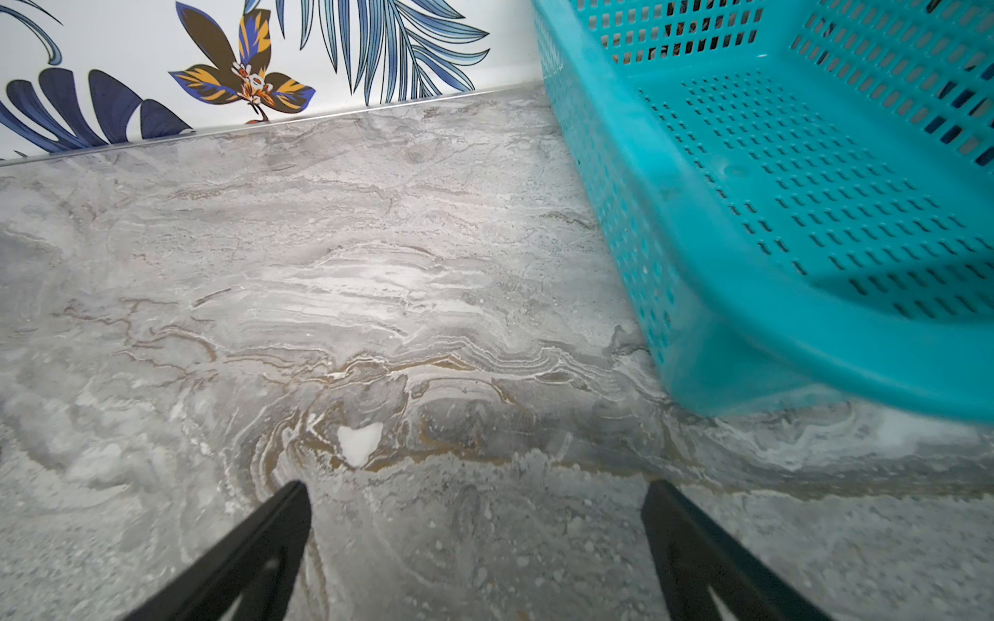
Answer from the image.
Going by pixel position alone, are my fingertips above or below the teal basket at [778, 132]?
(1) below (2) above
(1)
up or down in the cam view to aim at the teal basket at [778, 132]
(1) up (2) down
(1)
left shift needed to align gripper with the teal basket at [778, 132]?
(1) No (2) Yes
(1)
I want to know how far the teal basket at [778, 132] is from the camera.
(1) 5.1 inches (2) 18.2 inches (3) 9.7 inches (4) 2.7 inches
(3)
